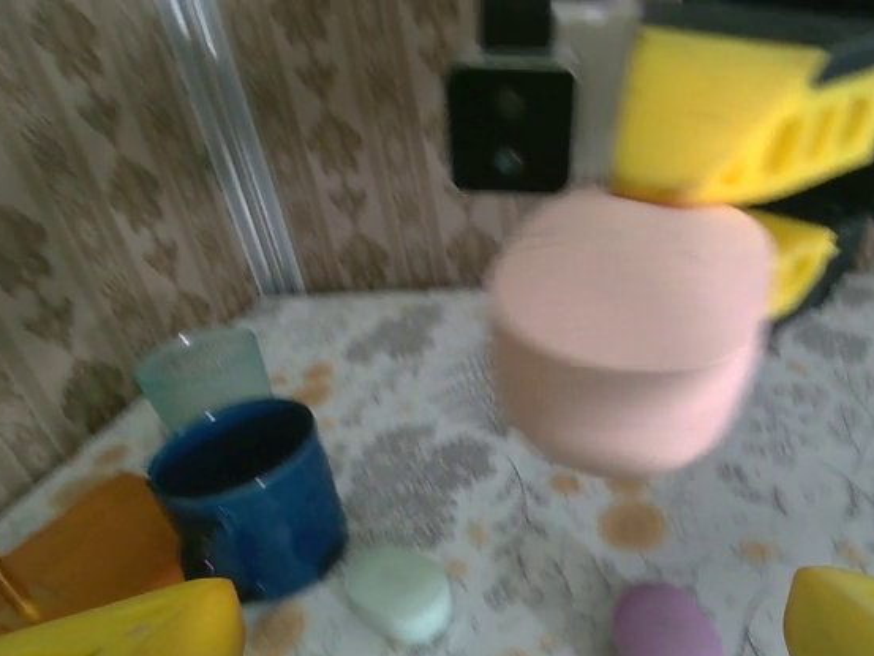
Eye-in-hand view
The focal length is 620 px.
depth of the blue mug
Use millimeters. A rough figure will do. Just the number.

298

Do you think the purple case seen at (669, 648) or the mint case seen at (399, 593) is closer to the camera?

purple case

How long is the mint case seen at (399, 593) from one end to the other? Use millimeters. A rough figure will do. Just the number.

61

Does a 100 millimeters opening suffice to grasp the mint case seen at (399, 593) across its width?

Yes

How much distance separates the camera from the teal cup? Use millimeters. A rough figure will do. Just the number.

377

